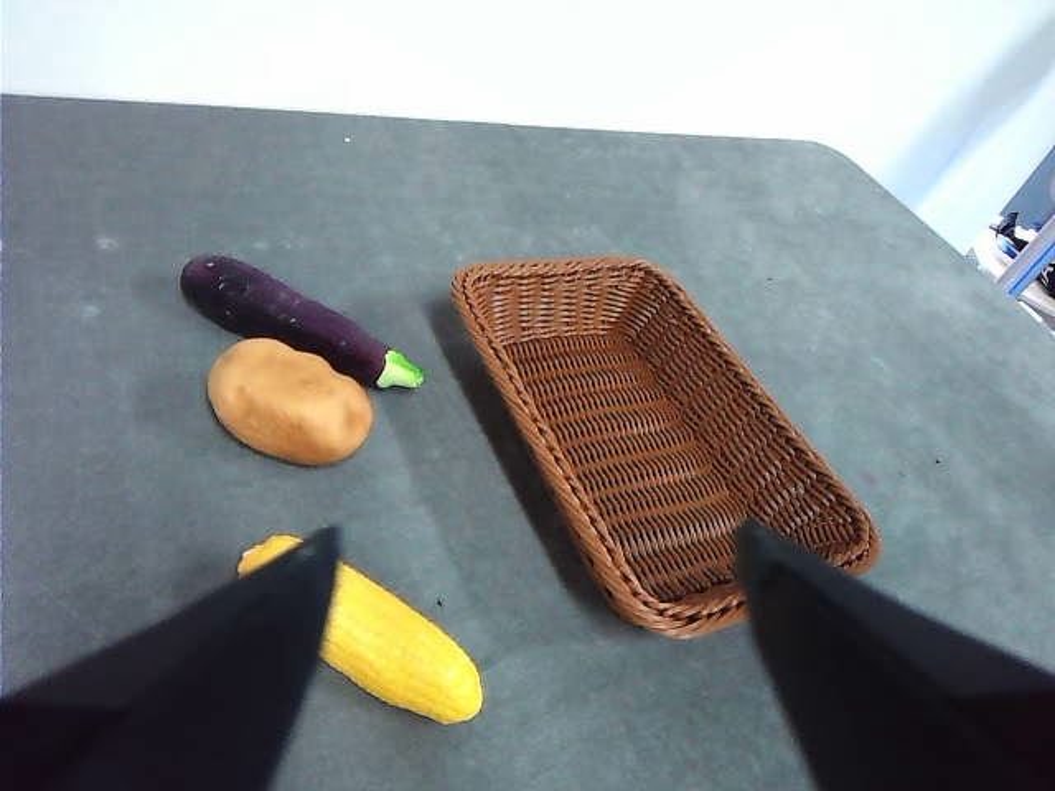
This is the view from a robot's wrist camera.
**Which way, right or left, should the eggplant be shifted to be centred horizontally in the image?**
right

**Would you say the brown potato is narrower than 1.3 inches? Return a boolean.**
False

**Image question: is the corn up or down from the eggplant?**
down

